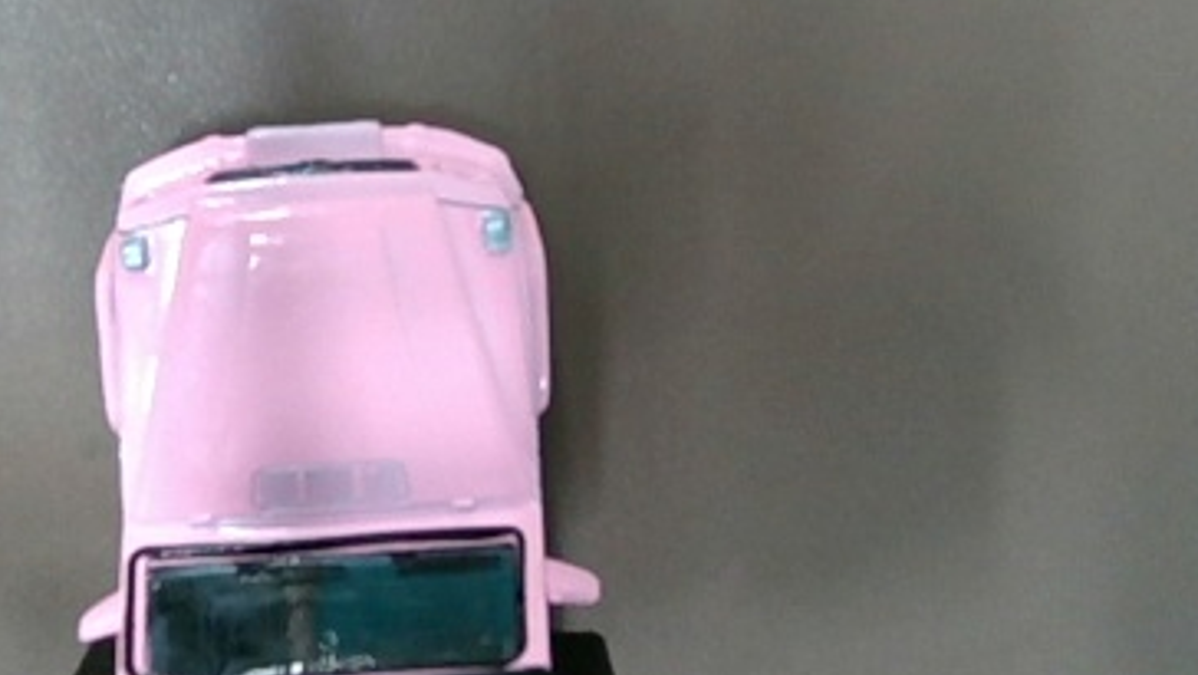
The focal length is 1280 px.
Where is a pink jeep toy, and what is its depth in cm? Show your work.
Pixel: (320, 294)
Edges: (110, 420), (547, 387)
Size in the image = √((547 − 110)² + (420 − 387)²) = 438 px
Physical size ≈ 4.7 cm
Distance from the camera = focal length × physical size ÷ size in the image = 1280 × 4.7 ÷ 438 = 13.7 cm
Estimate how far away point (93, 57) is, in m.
0.157
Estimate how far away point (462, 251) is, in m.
0.135
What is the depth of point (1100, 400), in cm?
17.1
